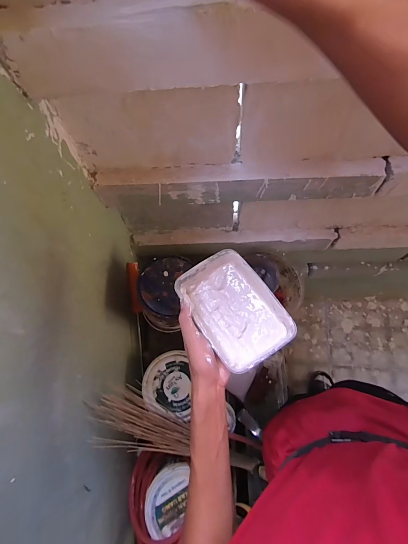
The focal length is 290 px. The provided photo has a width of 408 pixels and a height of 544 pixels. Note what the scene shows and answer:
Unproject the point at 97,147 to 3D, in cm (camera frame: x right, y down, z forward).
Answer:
(-19.5, -22.8, 53.4)

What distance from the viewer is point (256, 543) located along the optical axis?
0.838 ft

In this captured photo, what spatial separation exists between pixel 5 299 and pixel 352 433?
512 millimetres

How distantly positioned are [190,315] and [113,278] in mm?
382

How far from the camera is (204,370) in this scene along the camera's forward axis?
38.0 centimetres

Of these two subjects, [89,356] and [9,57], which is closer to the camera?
[9,57]

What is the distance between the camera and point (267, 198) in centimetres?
61.4

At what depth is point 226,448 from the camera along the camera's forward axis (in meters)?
0.39

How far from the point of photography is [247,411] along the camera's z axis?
0.92 m

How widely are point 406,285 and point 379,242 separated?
88.6cm

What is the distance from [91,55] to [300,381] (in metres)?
1.44

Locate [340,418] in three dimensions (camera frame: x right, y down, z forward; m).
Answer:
(0.214, 0.230, 0.456)

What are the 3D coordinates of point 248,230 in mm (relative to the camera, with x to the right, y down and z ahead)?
(126, -118, 829)

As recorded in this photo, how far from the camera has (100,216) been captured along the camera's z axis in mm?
627

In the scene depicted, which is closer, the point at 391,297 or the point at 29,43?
the point at 29,43

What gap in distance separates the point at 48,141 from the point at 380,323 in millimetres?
1614

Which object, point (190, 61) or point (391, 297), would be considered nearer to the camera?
point (190, 61)

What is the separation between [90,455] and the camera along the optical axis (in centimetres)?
55.0

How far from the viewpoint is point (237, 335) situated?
0.44m

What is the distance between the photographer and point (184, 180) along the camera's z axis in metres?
0.57

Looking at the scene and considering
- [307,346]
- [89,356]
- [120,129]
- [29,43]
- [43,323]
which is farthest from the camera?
[307,346]

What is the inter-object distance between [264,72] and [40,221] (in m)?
0.37

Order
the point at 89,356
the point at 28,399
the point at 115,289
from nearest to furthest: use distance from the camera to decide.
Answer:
1. the point at 28,399
2. the point at 89,356
3. the point at 115,289
